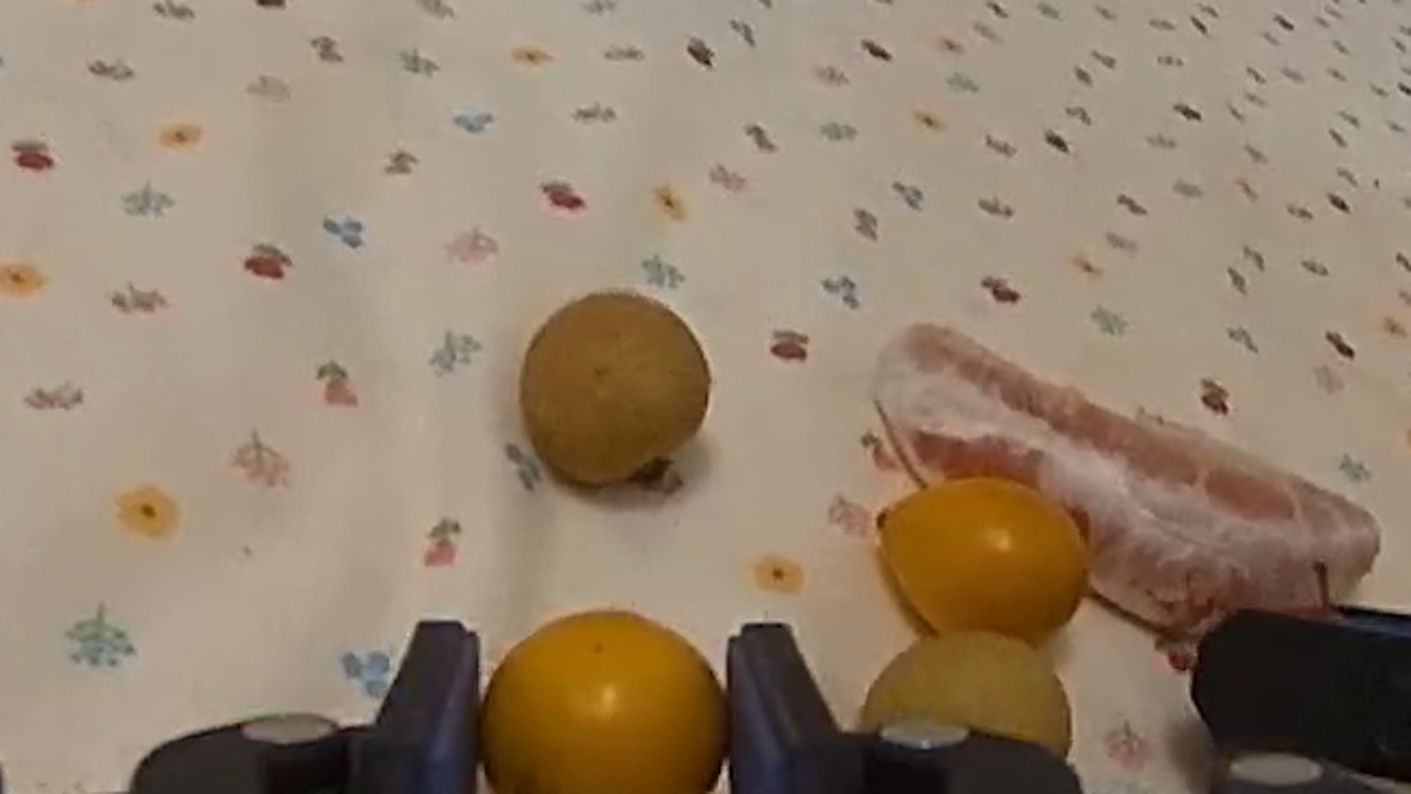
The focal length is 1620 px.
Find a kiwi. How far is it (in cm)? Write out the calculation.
Pixel: (613, 364)
Edges: (527, 436), (693, 337)
Size in pixels = sqrt((693 - 527)**2 + (436 - 337)**2) = 193 px
Physical size ~ 2.7 cm
Depth = focal length * physical size / size in pixels = 1620 * 2.7 / 193 = 22.7 cm
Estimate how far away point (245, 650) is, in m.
0.182
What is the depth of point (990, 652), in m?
0.188
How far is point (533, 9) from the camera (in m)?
0.333
